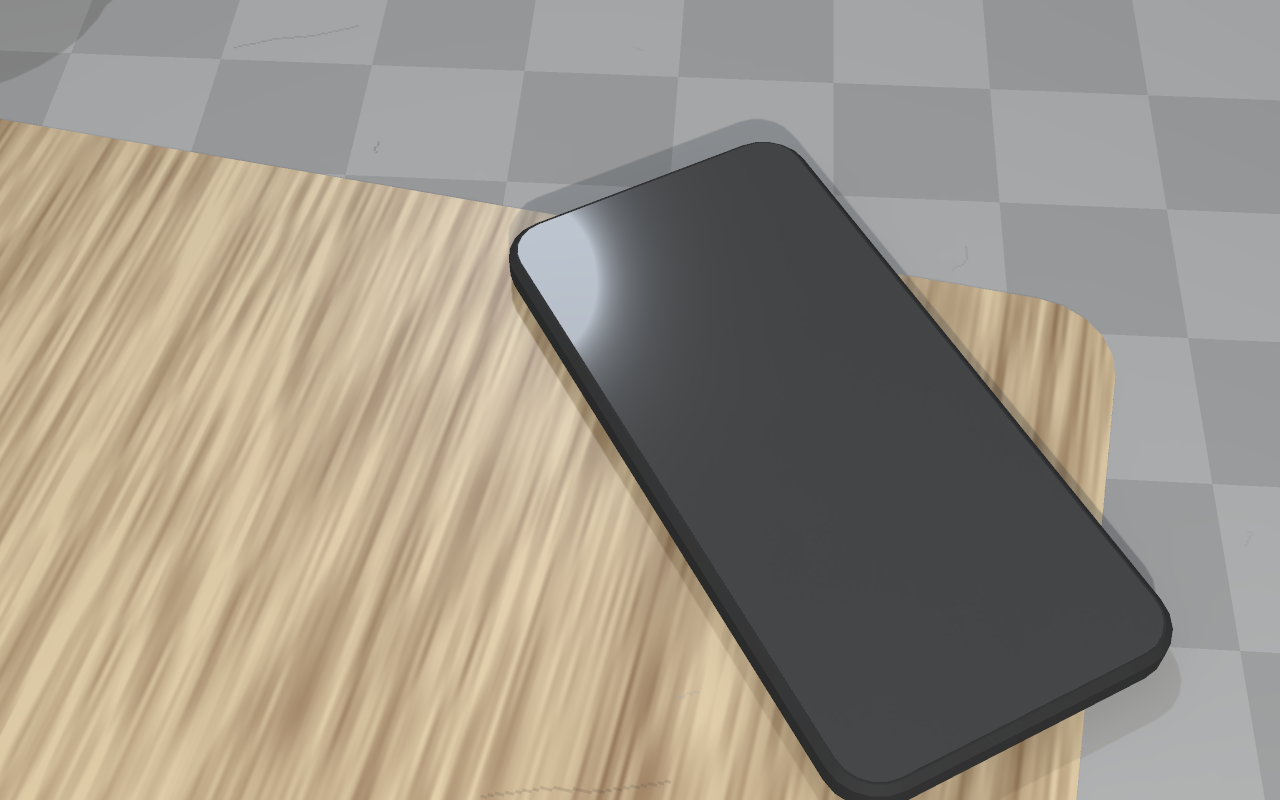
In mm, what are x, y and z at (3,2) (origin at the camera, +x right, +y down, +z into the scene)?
(-161, -101, 426)

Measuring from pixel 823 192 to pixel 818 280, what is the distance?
2.6 centimetres

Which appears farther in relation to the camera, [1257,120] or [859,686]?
[1257,120]

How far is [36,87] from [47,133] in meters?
0.02

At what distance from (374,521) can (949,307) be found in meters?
0.13

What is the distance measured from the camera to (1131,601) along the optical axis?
309 mm

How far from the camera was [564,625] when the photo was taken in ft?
1.04

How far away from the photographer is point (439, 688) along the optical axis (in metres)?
0.31

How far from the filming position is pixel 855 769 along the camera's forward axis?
28.9 cm

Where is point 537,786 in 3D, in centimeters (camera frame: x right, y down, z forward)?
(-1.8, 6.8, 29.7)

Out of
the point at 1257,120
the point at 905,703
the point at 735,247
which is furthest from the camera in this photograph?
the point at 1257,120

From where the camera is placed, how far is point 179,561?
325 millimetres

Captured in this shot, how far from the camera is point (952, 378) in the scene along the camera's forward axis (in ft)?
1.11

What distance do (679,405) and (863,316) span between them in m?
0.04

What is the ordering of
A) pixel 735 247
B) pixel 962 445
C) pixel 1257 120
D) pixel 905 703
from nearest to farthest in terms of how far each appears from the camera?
pixel 905 703, pixel 962 445, pixel 735 247, pixel 1257 120

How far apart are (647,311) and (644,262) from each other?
0.045 ft

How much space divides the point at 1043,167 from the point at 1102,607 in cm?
12.2

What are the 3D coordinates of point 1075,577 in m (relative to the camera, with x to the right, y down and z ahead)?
(0.081, 0.033, 0.312)

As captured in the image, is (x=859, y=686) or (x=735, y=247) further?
(x=735, y=247)

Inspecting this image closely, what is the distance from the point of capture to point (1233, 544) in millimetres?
326

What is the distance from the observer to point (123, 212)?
381 mm

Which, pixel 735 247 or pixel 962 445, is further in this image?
pixel 735 247

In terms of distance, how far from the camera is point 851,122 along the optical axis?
15.63 inches
